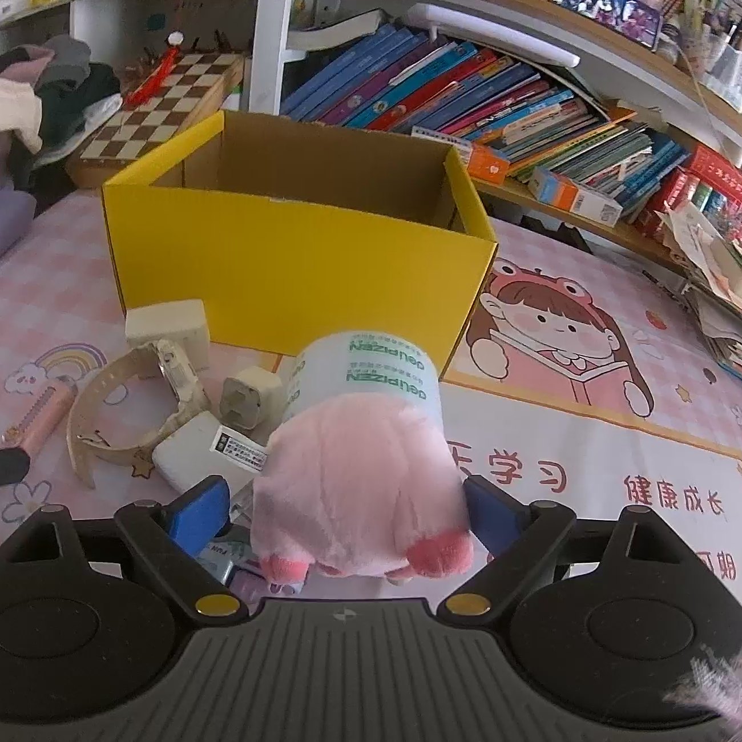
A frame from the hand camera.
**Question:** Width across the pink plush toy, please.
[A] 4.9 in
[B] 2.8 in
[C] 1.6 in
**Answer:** [B]

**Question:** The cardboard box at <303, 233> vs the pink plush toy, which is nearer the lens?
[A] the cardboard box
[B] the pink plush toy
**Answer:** [B]

